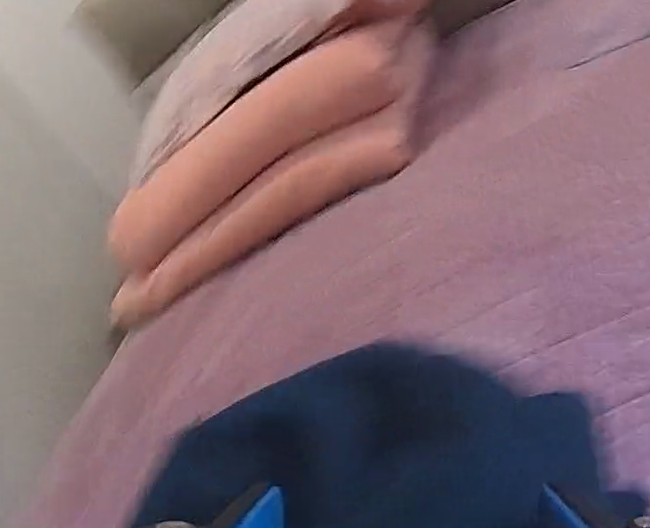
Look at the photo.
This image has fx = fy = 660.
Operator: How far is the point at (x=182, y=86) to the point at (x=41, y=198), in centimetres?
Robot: 101.9 centimeters
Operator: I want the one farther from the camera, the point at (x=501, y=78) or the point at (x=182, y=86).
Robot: the point at (x=182, y=86)
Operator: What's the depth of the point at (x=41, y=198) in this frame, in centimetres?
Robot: 192.9 centimeters
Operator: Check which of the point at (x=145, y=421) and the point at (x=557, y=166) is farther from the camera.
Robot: the point at (x=145, y=421)
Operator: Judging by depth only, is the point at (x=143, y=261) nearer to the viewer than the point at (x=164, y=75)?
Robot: yes
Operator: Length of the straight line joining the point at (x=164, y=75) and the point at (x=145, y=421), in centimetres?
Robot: 106.0 centimeters
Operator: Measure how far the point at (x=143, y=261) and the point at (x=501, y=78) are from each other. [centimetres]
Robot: 63.1 centimeters
